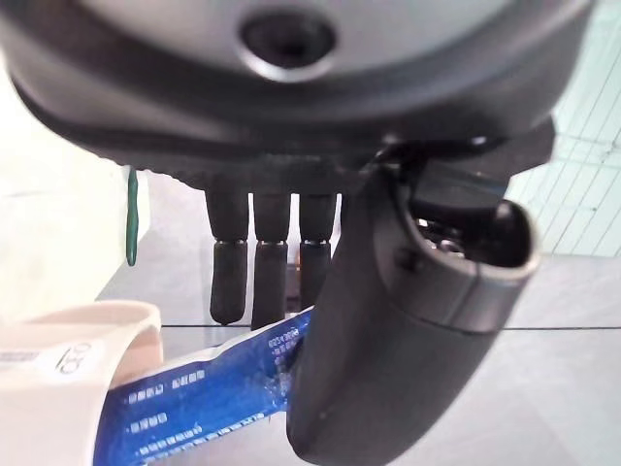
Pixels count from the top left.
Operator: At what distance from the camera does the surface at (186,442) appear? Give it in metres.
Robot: 0.108 m
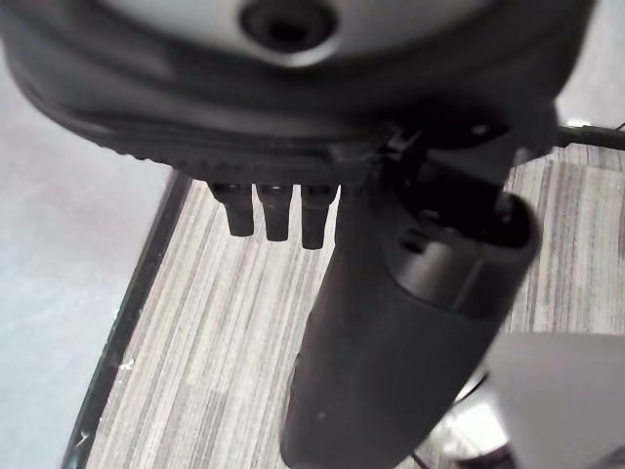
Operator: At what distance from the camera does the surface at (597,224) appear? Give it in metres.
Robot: 0.592 m
